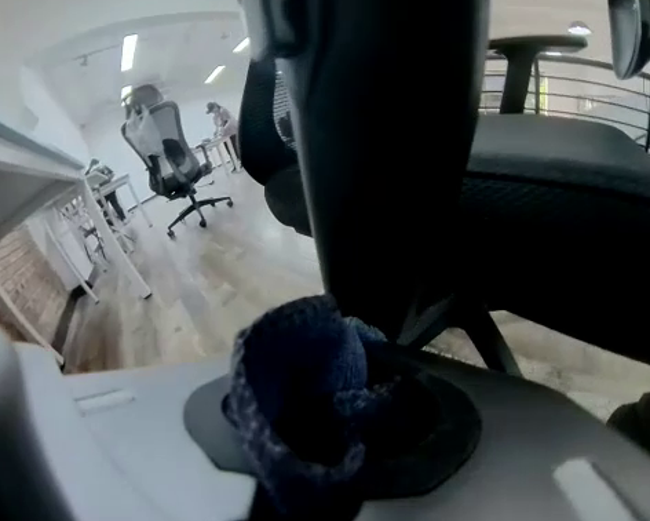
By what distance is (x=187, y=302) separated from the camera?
2.766 ft

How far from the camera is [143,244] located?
1.704m

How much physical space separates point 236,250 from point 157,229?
1.632 m

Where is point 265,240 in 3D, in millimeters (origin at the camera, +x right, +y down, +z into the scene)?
(-334, -108, 1133)

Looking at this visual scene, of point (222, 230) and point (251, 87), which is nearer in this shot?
point (251, 87)

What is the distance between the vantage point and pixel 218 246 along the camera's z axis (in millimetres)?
1232

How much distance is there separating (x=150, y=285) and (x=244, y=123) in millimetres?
1304

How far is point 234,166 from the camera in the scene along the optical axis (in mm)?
3663

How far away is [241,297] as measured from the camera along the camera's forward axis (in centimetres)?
79.6

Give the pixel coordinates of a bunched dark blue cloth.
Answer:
(299, 387)

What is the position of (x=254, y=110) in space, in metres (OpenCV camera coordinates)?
(-0.079, -0.159, 0.186)

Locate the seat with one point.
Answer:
[620,232]

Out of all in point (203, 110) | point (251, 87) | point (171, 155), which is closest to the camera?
point (251, 87)

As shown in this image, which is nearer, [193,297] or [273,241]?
[193,297]

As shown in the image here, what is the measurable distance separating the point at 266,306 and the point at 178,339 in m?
0.370

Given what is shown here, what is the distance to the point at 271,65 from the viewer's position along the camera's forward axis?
16.4cm

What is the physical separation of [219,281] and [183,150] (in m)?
1.176

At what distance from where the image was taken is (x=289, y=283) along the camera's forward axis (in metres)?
0.794

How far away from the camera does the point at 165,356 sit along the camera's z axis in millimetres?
625
